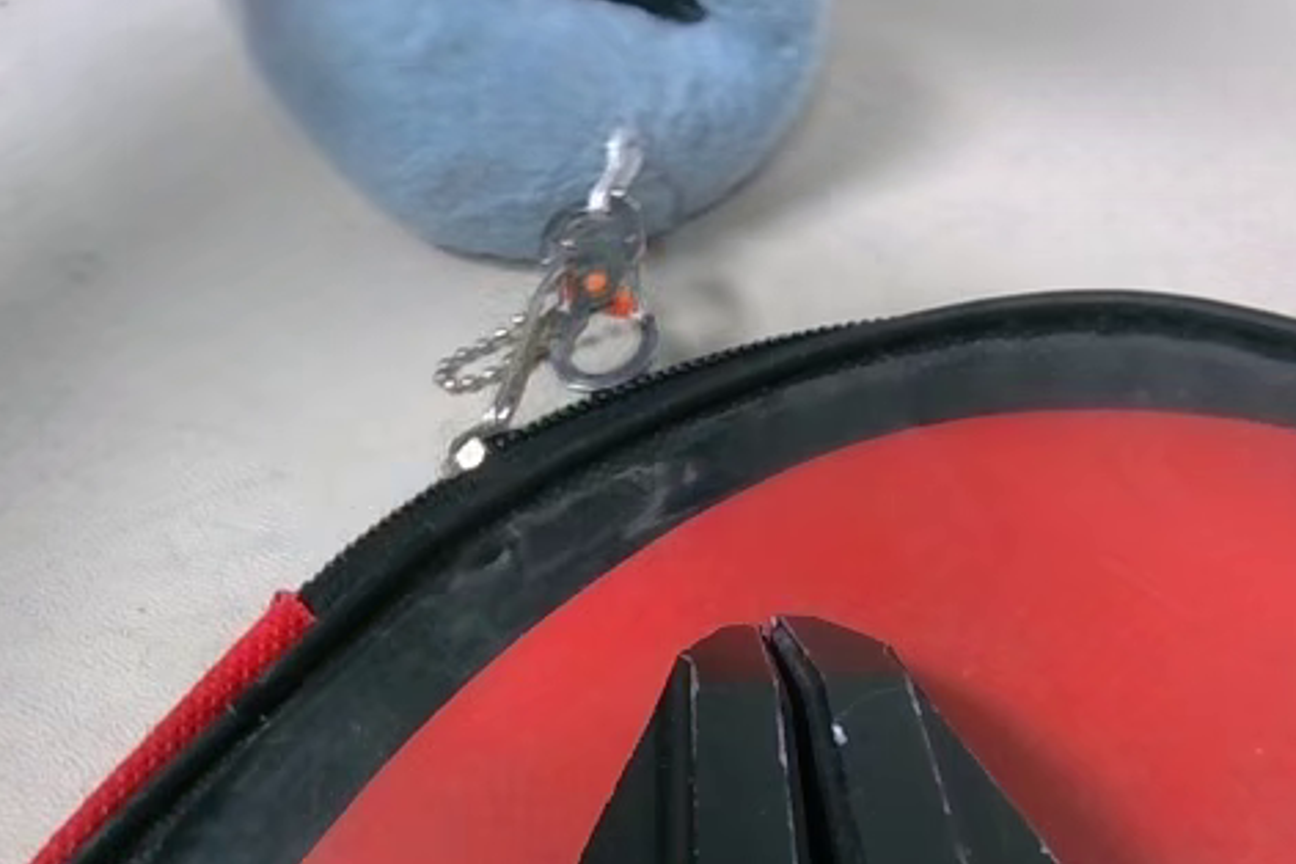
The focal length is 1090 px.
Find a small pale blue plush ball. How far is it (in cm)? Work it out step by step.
Position in the image: (518, 56)
Edges: (265, 77), (813, 77)
Apparent size = 813 − 265 = 548 px
Real size ≈ 7.8 cm
Distance = focal length × real size ÷ apparent size = 1090 × 7.8 ÷ 548 = 15.5 cm
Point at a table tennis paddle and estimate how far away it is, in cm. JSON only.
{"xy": [1093, 692], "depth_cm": 10.4}
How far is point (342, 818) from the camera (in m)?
0.10
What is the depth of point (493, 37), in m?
0.14
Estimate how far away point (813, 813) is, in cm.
7.4
